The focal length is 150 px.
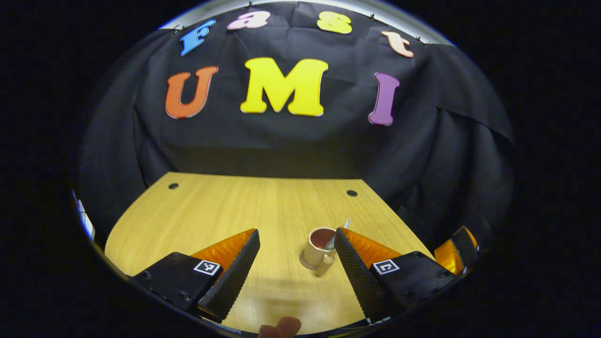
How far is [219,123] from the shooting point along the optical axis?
0.35 metres

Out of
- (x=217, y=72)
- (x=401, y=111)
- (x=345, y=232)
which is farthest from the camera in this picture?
(x=401, y=111)

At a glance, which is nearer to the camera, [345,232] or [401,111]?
[345,232]

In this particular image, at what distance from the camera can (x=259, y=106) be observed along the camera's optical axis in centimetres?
35.1

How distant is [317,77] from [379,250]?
428 mm

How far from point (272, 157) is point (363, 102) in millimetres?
333

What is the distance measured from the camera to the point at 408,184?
1.646 feet

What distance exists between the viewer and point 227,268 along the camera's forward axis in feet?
0.22

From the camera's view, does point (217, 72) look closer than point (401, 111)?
Yes

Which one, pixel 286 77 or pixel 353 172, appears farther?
pixel 353 172

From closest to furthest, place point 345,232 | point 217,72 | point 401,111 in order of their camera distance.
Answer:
point 345,232 < point 217,72 < point 401,111

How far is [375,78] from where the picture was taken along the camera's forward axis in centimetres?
32.0

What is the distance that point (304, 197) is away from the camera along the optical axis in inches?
16.94

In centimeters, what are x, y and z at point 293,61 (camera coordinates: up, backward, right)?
(33.5, -29.4, -1.5)

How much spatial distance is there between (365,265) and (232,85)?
45.1 centimetres

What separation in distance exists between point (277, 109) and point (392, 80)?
0.40m

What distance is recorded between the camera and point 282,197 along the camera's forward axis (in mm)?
420

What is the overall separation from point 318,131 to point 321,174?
0.537ft

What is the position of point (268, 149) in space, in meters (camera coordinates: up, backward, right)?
(0.077, -0.423, -0.089)

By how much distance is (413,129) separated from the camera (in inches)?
15.61

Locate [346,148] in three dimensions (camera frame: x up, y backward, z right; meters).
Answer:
(0.090, -0.458, 0.151)

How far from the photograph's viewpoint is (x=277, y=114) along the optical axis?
0.37m

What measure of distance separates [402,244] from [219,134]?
1.920ft
